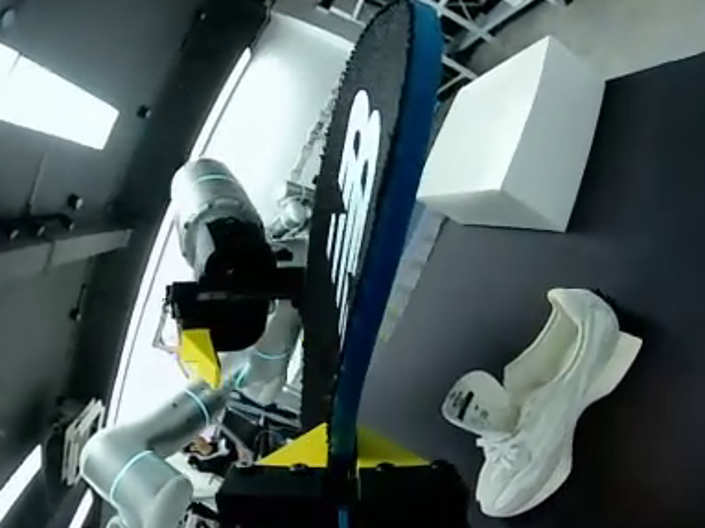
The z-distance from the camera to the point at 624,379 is 338 mm.
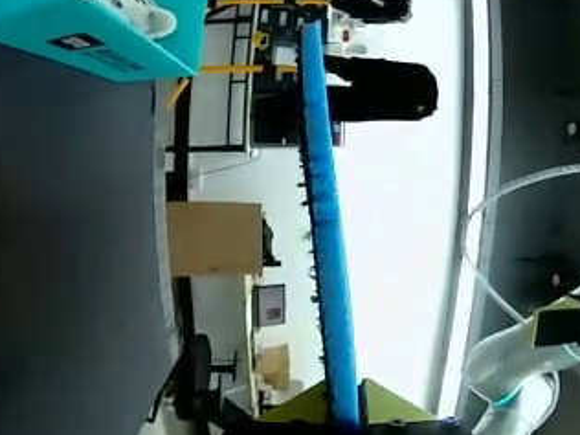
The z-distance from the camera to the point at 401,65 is 1956 mm.
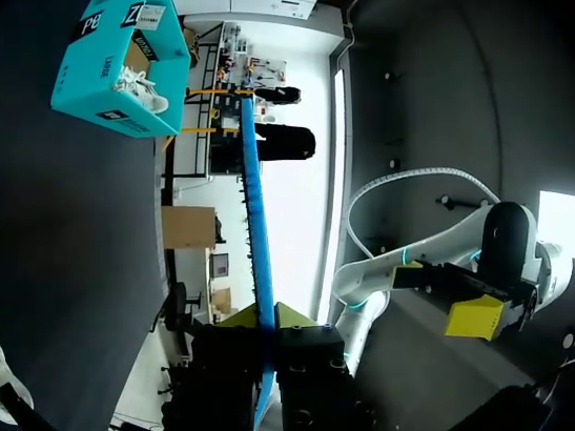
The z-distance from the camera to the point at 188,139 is 2915 mm.
